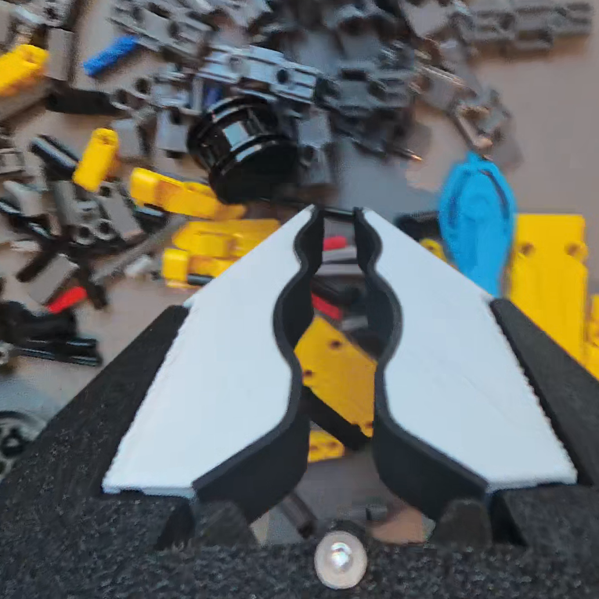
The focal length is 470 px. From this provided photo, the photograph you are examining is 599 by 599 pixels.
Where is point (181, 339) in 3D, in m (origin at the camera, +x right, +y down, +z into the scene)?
(-0.021, 0.007, 0.090)

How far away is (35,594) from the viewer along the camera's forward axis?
5.8 centimetres

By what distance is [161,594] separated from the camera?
53 millimetres

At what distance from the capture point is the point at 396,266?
106 millimetres

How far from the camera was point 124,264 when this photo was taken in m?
0.18

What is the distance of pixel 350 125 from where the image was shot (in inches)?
5.99

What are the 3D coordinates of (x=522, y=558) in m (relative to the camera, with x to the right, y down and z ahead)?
(0.025, 0.028, 0.053)

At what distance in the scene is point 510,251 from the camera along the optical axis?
15.8 cm

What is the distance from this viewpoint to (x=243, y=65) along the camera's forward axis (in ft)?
0.48

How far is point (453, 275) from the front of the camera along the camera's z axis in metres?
0.10

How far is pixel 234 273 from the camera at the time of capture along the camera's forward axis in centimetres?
10.7

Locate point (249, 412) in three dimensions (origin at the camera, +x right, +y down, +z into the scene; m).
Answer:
(-0.007, 0.017, 0.076)
